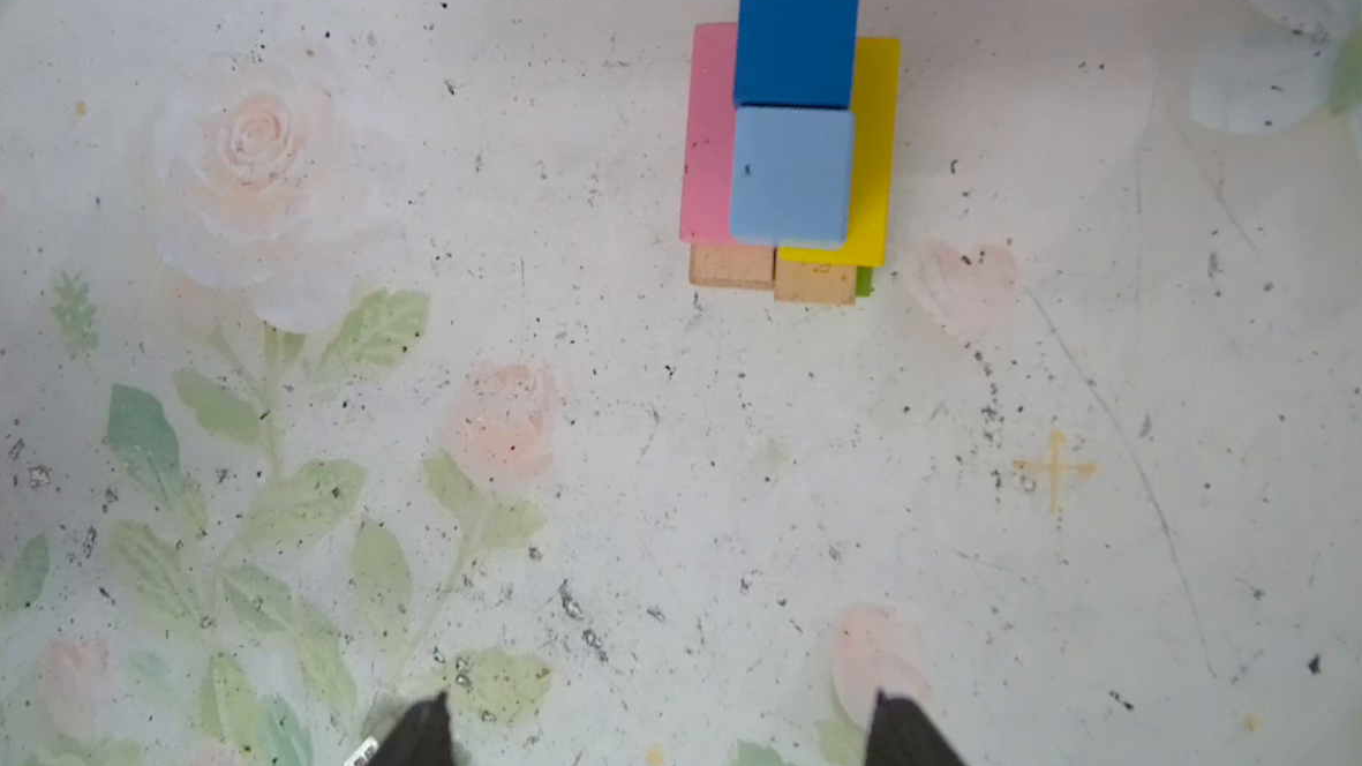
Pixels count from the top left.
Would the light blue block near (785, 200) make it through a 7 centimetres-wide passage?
Yes
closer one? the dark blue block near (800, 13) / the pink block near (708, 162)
The dark blue block
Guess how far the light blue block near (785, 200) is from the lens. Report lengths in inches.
~8 inches
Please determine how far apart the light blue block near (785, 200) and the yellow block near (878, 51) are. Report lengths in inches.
~2 inches
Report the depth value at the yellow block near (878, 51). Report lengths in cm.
~22 centimetres
